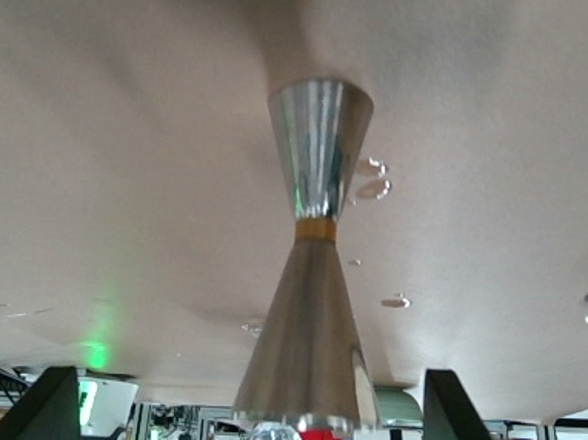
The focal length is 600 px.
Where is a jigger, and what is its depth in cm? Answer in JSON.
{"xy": [314, 251], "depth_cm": 20.0}
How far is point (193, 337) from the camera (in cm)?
71.6
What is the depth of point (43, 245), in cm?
41.2
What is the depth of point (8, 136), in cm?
26.5
